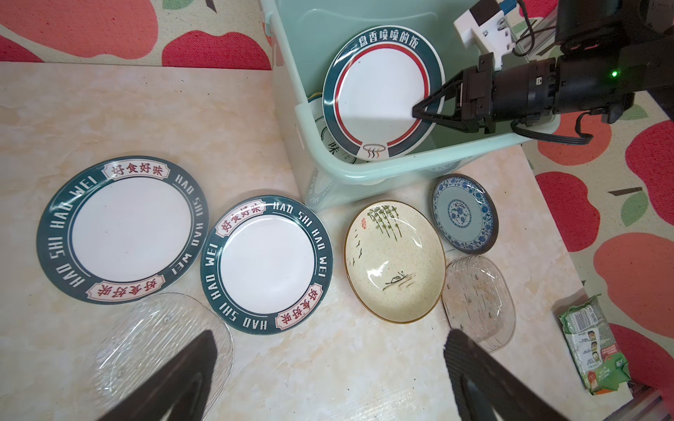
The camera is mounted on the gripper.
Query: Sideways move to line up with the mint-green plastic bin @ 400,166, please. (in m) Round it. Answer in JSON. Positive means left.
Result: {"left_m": -0.07}
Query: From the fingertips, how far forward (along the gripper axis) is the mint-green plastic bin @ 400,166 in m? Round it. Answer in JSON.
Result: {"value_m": 0.15}
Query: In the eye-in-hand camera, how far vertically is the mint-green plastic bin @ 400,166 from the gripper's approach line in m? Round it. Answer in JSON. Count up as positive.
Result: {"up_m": 0.02}
